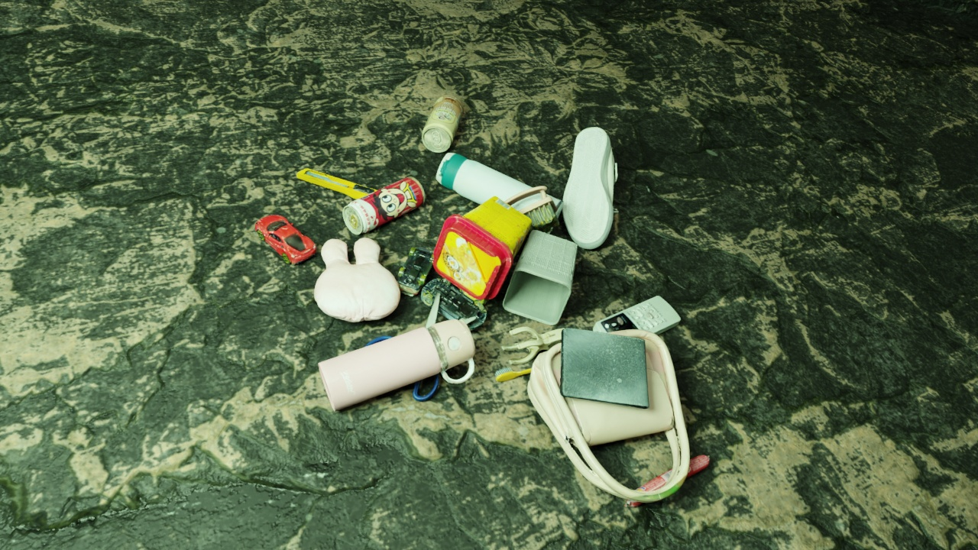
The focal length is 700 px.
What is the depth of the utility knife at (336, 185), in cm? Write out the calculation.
Edges: (297, 173), (367, 195)
Actual size across the view ≈ 12.4 cm
Size in the image = √((367 - 297)² + (195 - 173)²) = 73 px
Depth = focal length × actual size / size in the image = 700 × 12.4 / 73 = 118.9 cm
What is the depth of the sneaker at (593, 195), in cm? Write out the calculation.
Edges: (594, 127), (584, 248)
Actual size across the view ≈ 22.0 cm
Size in the image = √((594 - 584)² + (248 - 127)²) = 121 px
Depth = focal length × actual size / size in the image = 700 × 22.0 / 121 = 127.3 cm
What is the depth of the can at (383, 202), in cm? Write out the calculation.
Edges: (344, 223), (422, 187)
Actual size across the view ≈ 13.9 cm
Size in the image = √((422 - 344)² + (223 - 187)²) = 86 px
Depth = focal length × actual size / size in the image = 700 × 13.9 / 86 = 113.1 cm
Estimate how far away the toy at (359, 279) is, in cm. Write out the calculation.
Edges: (313, 293), (400, 293)
Actual size across the view ≈ 12.7 cm
Size in the image = 400 - 313 = 87 px
Depth = focal length × actual size / size in the image = 700 × 12.7 / 87 = 102.2 cm
